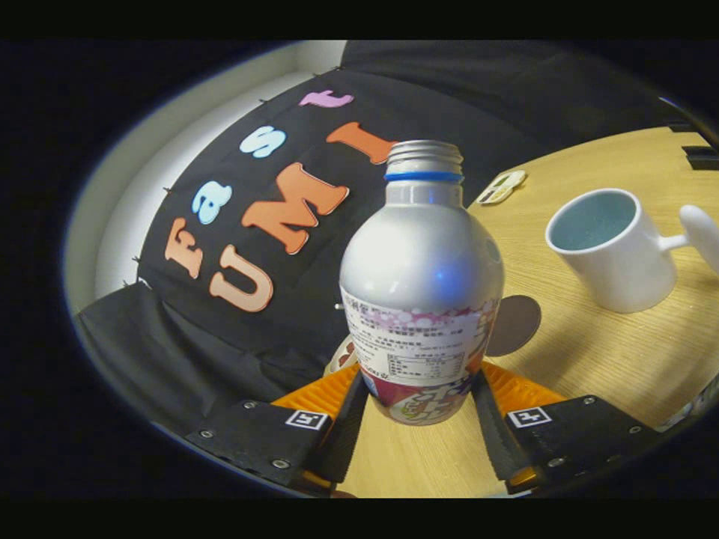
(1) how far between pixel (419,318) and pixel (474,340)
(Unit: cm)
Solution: 2.8
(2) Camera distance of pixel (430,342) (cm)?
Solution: 7.9
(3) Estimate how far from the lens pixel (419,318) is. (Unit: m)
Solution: 0.075
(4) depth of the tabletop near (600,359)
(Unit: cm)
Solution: 8.5
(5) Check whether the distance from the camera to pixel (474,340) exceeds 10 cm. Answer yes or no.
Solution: no
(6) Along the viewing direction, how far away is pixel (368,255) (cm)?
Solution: 8.2
